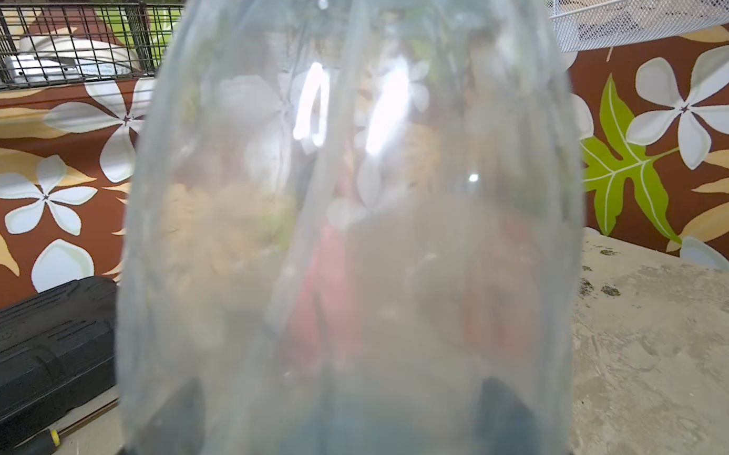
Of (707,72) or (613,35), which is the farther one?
(613,35)

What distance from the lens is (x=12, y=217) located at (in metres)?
0.39

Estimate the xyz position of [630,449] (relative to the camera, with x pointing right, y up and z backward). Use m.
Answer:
(0.195, -0.152, -0.285)

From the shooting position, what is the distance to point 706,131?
486 millimetres

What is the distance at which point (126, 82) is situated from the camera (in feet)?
1.38

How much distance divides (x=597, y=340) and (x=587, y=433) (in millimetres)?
112

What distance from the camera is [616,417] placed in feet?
1.01

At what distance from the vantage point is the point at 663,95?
0.51 meters

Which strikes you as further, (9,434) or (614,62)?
(614,62)

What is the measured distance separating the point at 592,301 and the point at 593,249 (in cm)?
12.7

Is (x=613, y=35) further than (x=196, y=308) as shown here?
Yes

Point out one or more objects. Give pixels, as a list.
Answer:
- clear bluish spray bottle (350,172)

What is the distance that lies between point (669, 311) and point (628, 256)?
0.365ft

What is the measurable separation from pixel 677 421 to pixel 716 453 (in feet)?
0.08

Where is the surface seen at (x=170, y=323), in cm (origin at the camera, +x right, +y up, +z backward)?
(-4.0, -1.8, -7.1)

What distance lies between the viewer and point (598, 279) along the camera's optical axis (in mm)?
467

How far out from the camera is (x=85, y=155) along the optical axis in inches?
16.40

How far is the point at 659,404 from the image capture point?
0.32 meters
